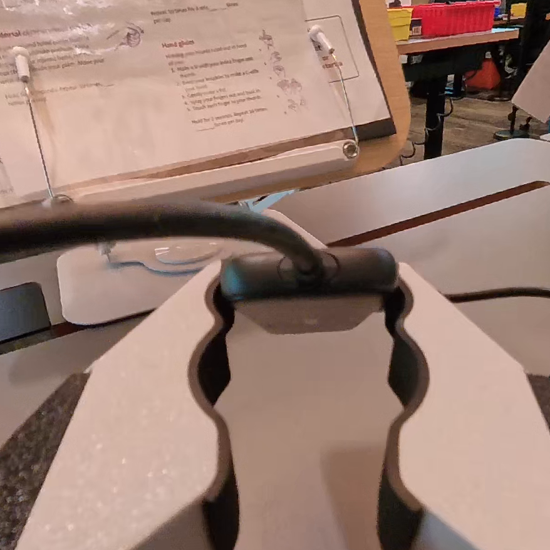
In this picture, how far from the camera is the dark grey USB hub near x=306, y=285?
approx. 0.110 metres
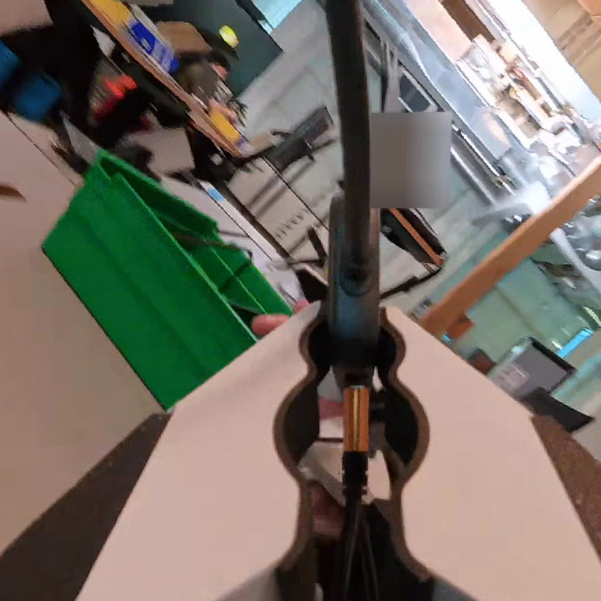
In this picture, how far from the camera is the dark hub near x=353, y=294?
approx. 0.116 metres
